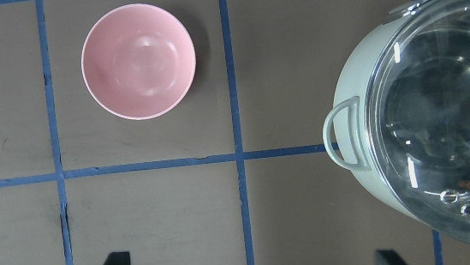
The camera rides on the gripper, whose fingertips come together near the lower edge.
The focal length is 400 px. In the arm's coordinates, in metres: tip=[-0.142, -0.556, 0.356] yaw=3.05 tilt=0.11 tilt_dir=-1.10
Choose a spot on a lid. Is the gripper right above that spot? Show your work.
Lid: pixel (428, 97)
Going straight down, the gripper lands at: (244, 158)
Error right in the picture ≈ 0.210 m
Error up in the picture ≈ 0.074 m
Picture right, in the arm's axes = (cos(yaw), sin(yaw)) = (cos(3.05), sin(3.05)) = (-0.996, 0.091)
Picture up, in the arm's axes = (-sin(yaw), cos(yaw)) = (-0.091, -0.996)
Move = error right * picture right + error up * picture up = 0.210 * (-0.996, 0.091) + 0.074 * (-0.091, -0.996) = (-0.216, -0.055) m
Goal = tip + move = (-0.142, -0.556) + (-0.216, -0.055) = (-0.358, -0.611) m
Length of the move = sqrt((-0.216)^2 + (-0.055)^2) = 0.223 m
Lined up (within 0.02 m)? 0.223 >= 0.02, so no
